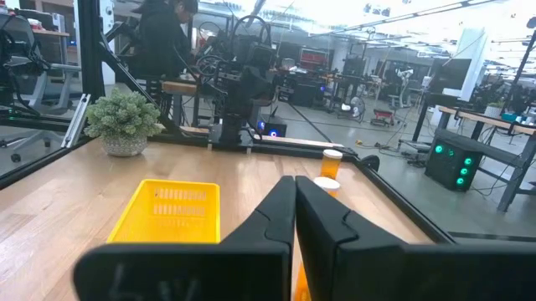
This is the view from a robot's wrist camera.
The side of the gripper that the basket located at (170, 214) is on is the left.
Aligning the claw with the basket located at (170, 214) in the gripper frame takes 15.6 cm to the left and 18.0 cm down.
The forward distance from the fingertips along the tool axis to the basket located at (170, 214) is 25.2 cm.
